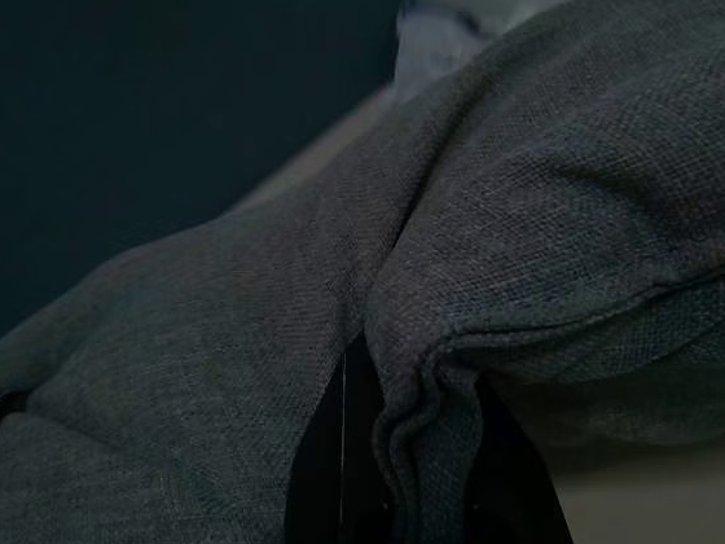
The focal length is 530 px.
- the fabric at (487, 229) distance to camera: 7.5 cm.
- the spot at pixel (43, 495)-the spot at pixel (641, 198) closer to camera: The spot at pixel (641, 198).
- the spot at pixel (706, 141) z-depth: 6.6 cm.
- the fabric at (487, 229)–the spot at pixel (43, 495) distance: 10.1 cm.
- the spot at pixel (455, 534) distance from viewpoint: 6.9 cm.
